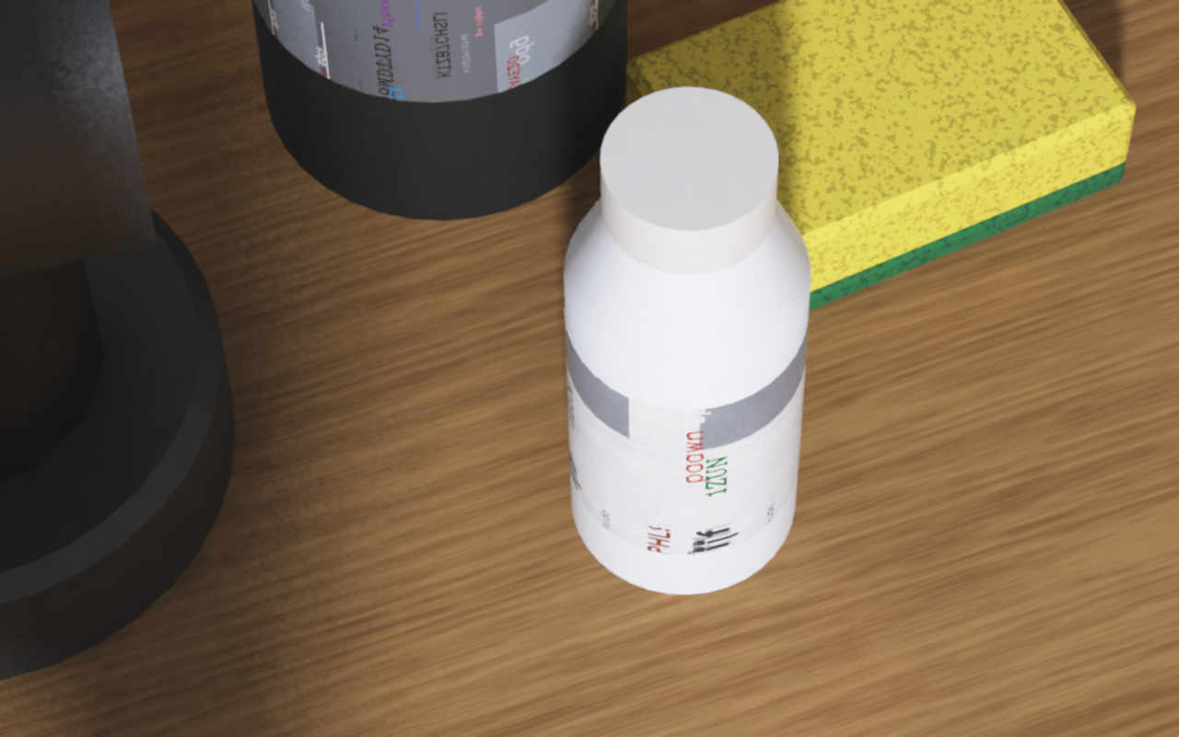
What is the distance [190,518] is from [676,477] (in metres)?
0.095

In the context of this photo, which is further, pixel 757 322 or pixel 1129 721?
pixel 1129 721

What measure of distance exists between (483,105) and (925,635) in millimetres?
134

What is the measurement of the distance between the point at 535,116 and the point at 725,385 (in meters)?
0.108

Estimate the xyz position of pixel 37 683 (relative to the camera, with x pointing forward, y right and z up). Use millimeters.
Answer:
(690, -104, -59)

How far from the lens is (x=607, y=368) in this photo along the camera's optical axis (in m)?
0.642

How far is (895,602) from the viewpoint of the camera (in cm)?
69.7

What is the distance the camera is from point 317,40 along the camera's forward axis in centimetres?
70.8

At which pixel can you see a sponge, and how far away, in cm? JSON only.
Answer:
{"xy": [911, 121], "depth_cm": 72.7}

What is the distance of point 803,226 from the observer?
0.713 meters

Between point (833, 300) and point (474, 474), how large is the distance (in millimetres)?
81

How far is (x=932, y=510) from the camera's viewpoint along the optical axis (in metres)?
0.708

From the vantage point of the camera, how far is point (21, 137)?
0.581m

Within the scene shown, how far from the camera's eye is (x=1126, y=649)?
0.691 meters

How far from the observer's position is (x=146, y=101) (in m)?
0.764

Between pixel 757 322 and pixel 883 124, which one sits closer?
pixel 757 322

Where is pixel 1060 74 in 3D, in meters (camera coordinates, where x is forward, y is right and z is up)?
(0.732, 0.094, 0.059)
